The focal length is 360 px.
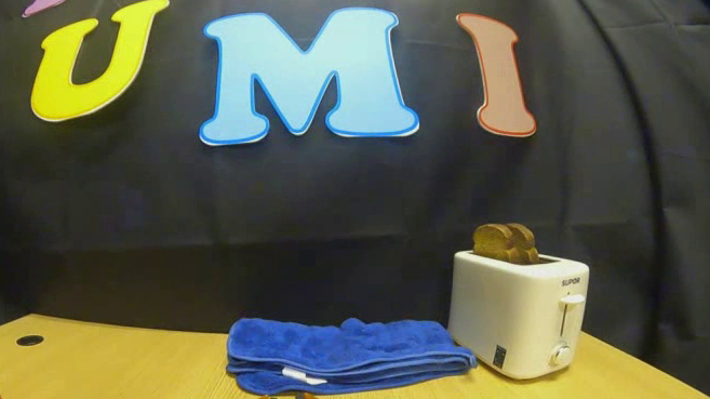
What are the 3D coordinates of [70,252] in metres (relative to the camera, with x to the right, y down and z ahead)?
(-0.552, 0.098, 0.506)

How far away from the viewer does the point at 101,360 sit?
1.211 feet

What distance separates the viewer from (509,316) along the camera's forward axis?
0.402 metres

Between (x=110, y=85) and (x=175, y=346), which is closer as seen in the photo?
(x=175, y=346)

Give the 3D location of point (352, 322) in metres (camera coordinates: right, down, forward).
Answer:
(0.002, 0.230, 0.545)

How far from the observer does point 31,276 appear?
481mm

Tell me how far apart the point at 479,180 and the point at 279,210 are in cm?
38.5

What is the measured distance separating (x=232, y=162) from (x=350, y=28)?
389 millimetres

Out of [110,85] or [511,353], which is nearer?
[511,353]

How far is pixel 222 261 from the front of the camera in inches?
22.25

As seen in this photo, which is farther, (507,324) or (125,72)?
(125,72)

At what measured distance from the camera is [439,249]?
2.055 ft

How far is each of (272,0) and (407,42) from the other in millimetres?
297

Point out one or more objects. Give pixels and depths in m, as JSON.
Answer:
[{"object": "white toaster", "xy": [520, 311], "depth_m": 0.386}, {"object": "folded blue towel", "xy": [345, 356], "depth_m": 0.425}]

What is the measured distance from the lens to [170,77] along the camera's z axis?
1.879ft

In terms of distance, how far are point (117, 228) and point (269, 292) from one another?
322 millimetres

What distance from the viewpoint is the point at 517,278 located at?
0.403 meters

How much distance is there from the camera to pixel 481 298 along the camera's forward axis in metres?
0.483
